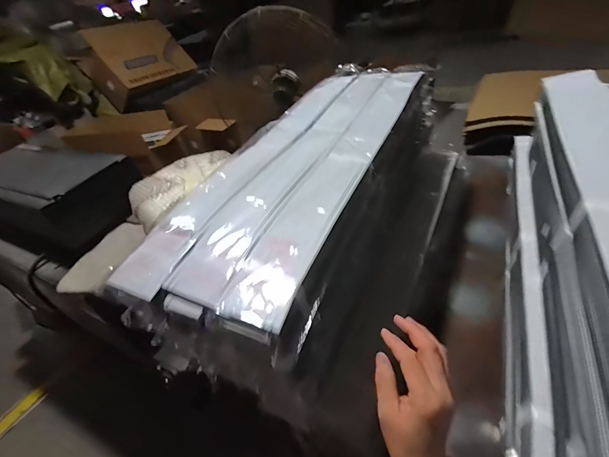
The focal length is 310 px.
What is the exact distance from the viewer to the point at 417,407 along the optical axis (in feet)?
1.000

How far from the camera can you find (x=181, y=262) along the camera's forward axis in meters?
0.503

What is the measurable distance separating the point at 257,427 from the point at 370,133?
82.64 inches

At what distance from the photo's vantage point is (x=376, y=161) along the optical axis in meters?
0.677

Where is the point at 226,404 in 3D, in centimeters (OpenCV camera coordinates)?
(-50.1, 112.6, 199.8)

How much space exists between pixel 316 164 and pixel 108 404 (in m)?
1.928

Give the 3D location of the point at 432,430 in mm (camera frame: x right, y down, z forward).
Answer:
(125, 198, 305)

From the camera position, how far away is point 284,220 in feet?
1.723

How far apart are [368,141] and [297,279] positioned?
0.420 m

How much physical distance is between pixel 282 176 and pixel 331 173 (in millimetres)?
100

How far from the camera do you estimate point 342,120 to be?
0.829m

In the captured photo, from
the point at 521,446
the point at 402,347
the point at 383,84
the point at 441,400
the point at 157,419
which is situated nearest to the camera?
the point at 441,400

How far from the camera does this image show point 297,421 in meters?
0.626

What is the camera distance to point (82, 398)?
5.602 feet

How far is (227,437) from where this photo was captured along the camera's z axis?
2.028m

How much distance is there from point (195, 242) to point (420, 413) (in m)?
0.408

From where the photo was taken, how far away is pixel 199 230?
1.812 feet

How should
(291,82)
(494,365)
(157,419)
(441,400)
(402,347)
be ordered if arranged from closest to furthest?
(441,400)
(402,347)
(494,365)
(291,82)
(157,419)

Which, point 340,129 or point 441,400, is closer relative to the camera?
point 441,400

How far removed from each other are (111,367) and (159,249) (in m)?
1.531

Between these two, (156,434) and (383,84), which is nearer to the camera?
(383,84)

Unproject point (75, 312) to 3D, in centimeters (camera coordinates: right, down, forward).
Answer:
(-77.7, 28.5, 105.7)

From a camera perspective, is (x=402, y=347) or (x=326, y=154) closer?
(x=402, y=347)
